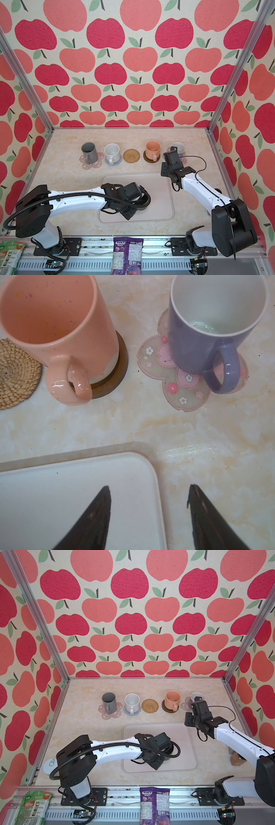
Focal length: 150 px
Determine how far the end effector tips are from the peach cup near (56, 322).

roughly 21 cm

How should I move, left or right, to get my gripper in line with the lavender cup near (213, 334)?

right

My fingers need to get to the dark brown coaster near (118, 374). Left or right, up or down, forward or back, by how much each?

left: 4 cm / up: 3 cm / forward: 15 cm

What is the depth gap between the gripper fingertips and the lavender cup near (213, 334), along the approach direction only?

roughly 8 cm

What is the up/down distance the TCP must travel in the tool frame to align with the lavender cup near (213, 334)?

up: 8 cm

